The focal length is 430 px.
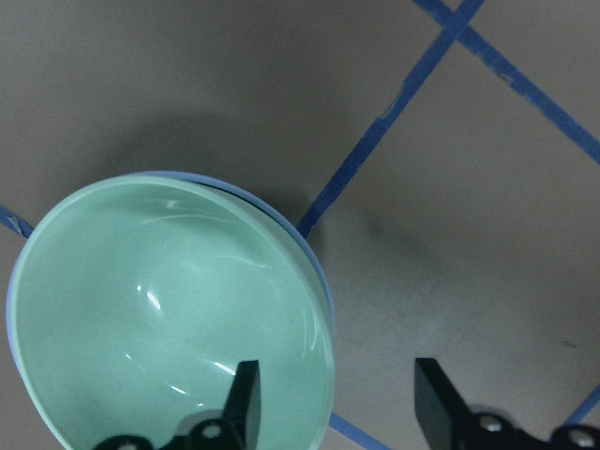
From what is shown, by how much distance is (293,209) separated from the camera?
26.3cm

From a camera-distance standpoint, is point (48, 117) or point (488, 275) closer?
point (48, 117)

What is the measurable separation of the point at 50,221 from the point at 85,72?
10.1 cm

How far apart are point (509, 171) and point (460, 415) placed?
0.19 metres

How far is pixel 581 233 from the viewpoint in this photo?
0.900 feet

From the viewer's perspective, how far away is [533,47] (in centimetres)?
24.8

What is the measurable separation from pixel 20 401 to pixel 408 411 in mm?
258

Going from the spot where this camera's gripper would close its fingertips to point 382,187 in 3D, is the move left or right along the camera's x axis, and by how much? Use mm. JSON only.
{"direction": "right", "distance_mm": 36}

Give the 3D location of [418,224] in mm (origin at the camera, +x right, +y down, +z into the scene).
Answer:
(72, -1, 268)

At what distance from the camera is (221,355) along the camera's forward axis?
0.26m

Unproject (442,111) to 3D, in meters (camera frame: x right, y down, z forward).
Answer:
(0.081, -0.068, 0.254)

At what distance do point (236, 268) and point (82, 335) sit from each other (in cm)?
8.9

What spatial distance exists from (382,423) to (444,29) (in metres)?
0.25

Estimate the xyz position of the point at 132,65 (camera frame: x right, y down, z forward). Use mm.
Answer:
(-94, -90, 241)

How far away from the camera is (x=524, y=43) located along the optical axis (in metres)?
0.25

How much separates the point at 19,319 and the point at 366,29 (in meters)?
0.23

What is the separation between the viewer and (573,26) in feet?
0.81

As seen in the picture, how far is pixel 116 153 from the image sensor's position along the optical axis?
251 millimetres

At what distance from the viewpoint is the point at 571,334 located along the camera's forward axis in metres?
0.29

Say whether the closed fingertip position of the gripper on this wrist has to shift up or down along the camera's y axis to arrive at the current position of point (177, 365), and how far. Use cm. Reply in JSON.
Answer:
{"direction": "down", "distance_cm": 2.5}

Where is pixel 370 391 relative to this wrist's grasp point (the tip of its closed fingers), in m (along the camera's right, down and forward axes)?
(0.034, 0.054, 0.133)

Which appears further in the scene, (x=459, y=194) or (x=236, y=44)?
(x=459, y=194)

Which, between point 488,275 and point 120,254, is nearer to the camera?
point 120,254

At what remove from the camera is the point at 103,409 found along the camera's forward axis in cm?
22.5

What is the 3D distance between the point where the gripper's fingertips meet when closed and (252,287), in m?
0.11
